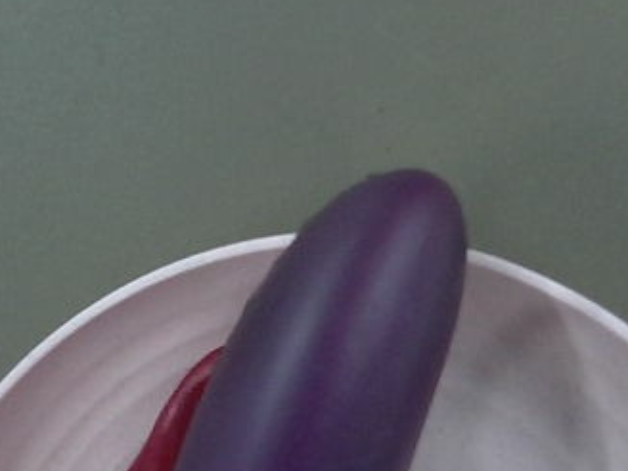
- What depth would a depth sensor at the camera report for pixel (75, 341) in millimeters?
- 199 mm
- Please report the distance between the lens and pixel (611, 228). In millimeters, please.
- 215 mm
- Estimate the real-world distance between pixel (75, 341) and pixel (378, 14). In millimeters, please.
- 114 mm
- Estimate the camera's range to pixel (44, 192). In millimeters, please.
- 238 mm
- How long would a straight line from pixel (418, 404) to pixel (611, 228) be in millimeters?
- 82 mm
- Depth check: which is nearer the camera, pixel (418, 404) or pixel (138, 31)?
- pixel (418, 404)
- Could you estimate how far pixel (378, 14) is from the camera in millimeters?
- 234 mm
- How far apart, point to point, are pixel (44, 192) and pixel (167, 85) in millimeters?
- 44 mm
